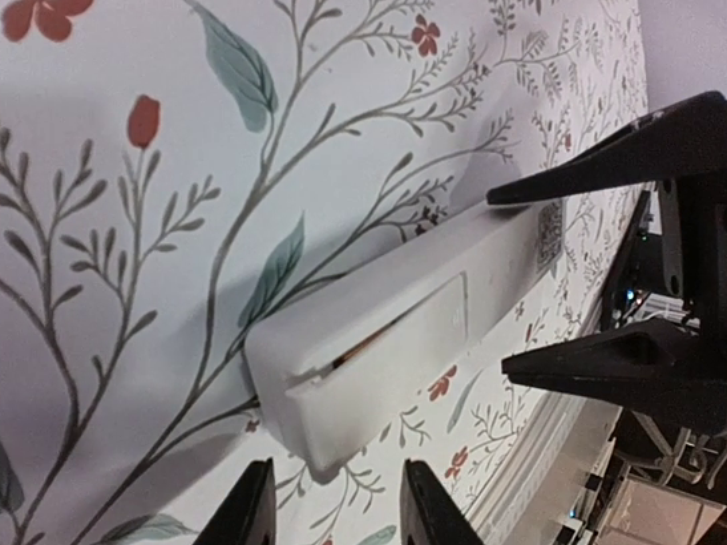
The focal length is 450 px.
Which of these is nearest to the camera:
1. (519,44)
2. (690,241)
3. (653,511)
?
(690,241)

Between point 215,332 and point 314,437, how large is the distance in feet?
0.100

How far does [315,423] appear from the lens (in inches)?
3.40

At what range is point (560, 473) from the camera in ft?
1.402

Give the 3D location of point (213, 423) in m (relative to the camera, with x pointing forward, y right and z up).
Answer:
(0.097, -0.034, -0.035)

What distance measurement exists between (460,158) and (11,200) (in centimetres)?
13.2

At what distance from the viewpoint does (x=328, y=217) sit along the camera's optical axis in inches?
4.35

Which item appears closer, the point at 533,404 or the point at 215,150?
the point at 215,150

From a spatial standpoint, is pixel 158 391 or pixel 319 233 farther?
pixel 319 233

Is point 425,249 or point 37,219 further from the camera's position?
point 425,249

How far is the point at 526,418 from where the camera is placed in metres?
0.272

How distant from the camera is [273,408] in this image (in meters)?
0.096

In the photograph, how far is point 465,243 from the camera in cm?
12.4

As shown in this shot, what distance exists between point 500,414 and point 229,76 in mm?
215

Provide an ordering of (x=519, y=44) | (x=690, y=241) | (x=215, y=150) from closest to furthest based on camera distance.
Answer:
1. (x=215, y=150)
2. (x=690, y=241)
3. (x=519, y=44)

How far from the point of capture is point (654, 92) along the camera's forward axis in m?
0.482

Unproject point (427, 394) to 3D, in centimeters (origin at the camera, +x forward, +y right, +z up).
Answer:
(16.5, 2.4, -4.6)

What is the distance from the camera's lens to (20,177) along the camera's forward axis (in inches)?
2.28

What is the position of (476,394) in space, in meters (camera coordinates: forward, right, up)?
(0.201, 0.052, -0.056)

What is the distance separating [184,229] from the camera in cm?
8.3

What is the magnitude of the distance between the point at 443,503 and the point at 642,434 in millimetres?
1897

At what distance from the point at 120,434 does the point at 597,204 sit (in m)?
0.322

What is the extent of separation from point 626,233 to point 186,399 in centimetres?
45.0
